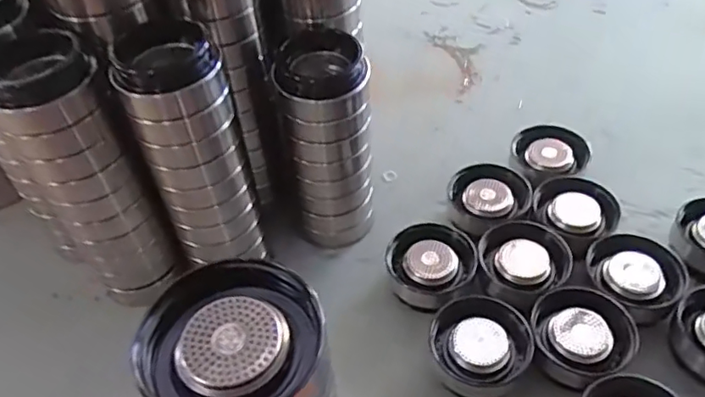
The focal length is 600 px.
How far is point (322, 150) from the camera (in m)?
0.436
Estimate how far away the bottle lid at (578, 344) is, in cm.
40.8
